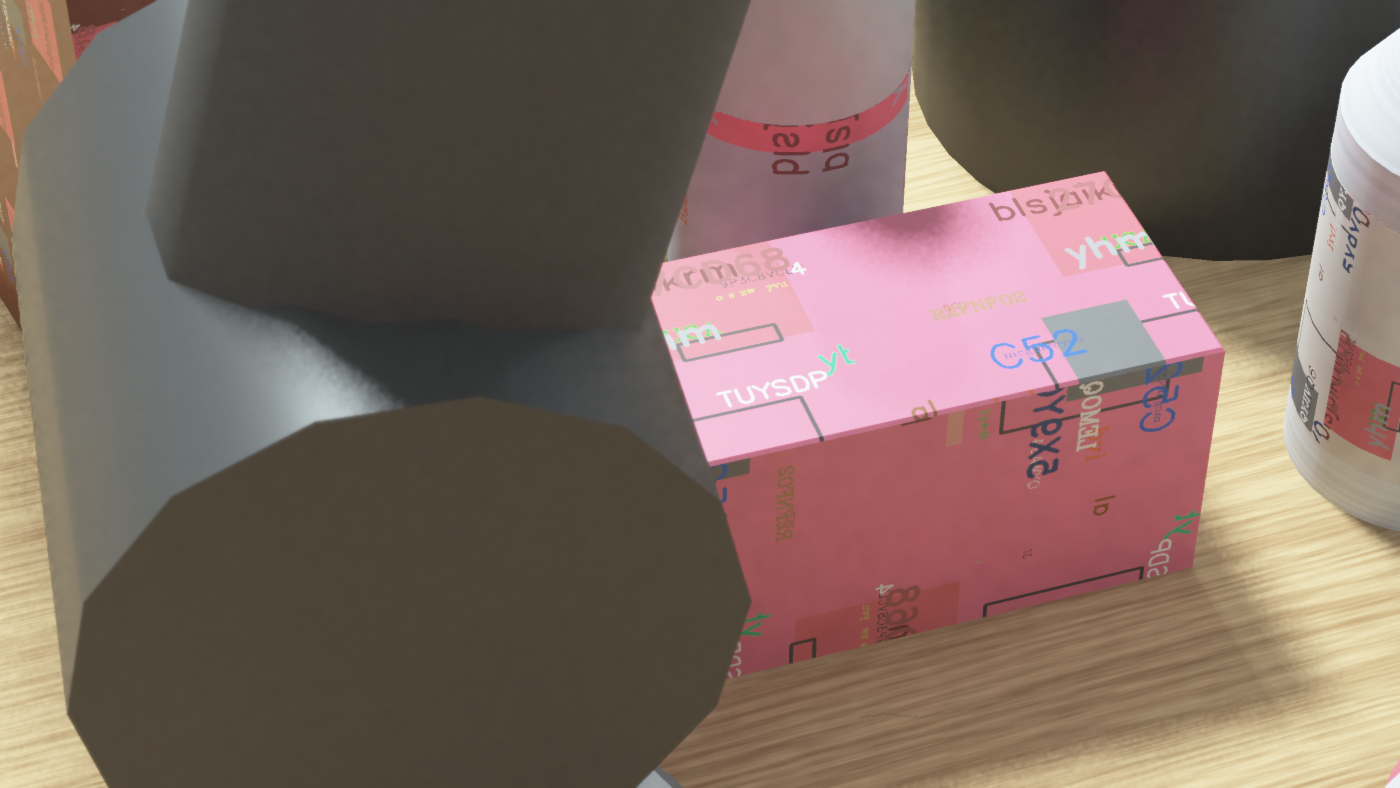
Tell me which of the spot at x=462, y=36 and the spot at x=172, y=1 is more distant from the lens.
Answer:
The spot at x=172, y=1 is further.
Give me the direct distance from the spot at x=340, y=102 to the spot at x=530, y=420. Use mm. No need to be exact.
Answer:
It comes to 54mm.
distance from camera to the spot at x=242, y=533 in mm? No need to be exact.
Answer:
463mm or so.
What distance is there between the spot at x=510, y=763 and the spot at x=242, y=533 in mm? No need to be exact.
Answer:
It's about 72mm.
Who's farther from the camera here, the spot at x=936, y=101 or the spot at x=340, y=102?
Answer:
The spot at x=936, y=101, by depth.
